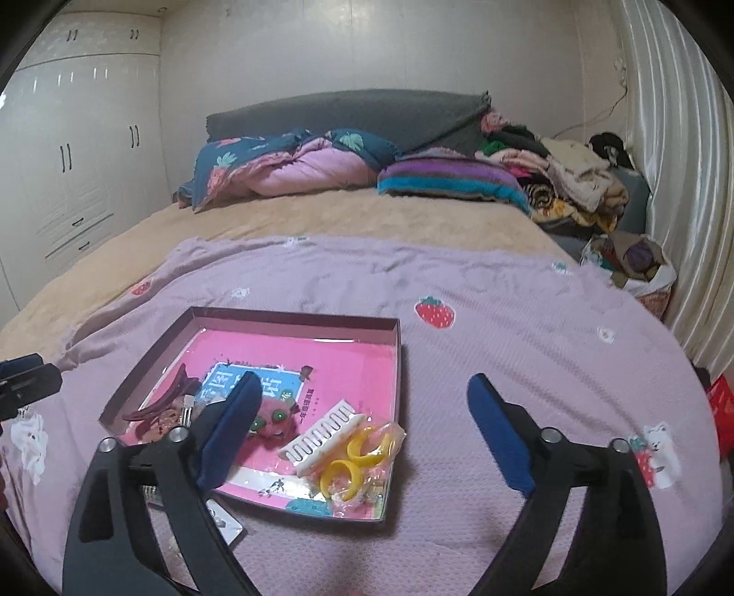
quick q: the white comb clip at (323, 433) under 17 inches from the cam? Write 1 for yes and 0 for no.
Answer:
1
Where along the depth axis is point (272, 155), counting from the camera? [inches]
Answer:
The depth is 43 inches.
How far is point (381, 68) from me, looking through this camera? [inches]
Answer:
It's roughly 61 inches from the lens.
So is point (493, 320) further from the camera than 8 inches, would you say? Write 1 for yes and 0 for no.
Answer:
1
